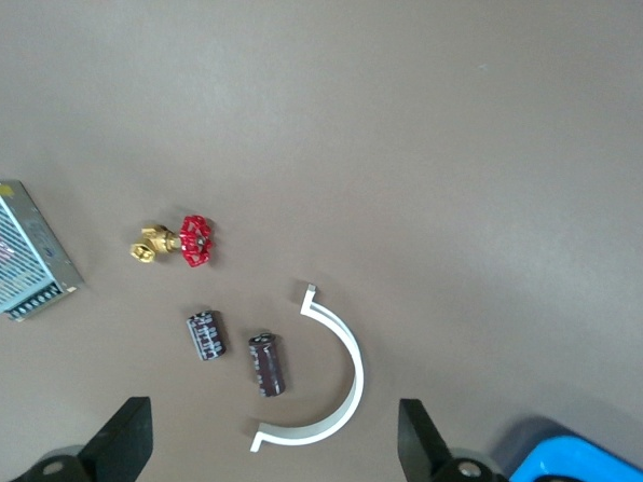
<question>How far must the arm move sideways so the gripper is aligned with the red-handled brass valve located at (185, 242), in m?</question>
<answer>0.100 m to the left</answer>
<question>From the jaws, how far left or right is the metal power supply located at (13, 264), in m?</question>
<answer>0.291 m to the left</answer>
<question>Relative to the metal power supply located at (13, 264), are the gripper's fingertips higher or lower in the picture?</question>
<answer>Lower</answer>
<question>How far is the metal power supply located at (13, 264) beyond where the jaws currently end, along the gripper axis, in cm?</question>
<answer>27.3 cm</answer>
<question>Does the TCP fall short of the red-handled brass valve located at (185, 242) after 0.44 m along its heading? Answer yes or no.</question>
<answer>No</answer>
